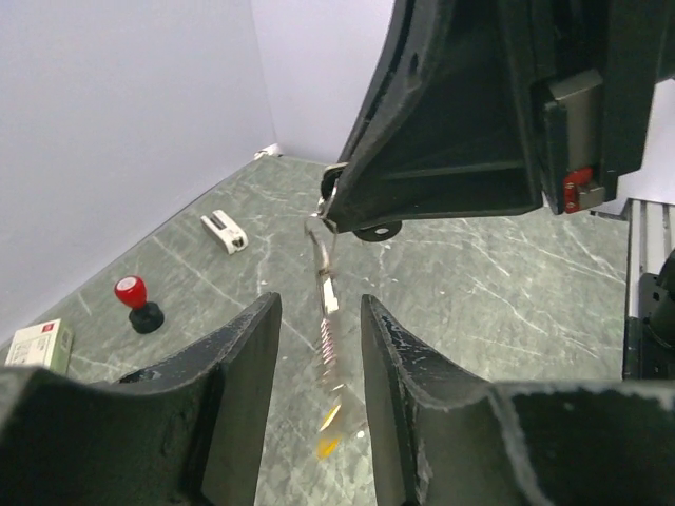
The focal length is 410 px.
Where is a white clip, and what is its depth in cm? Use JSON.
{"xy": [218, 226], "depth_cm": 67.6}
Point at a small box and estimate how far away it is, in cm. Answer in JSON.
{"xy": [43, 345], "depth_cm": 49.4}
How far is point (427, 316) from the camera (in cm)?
52.2
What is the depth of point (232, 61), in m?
0.789
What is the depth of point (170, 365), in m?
0.083
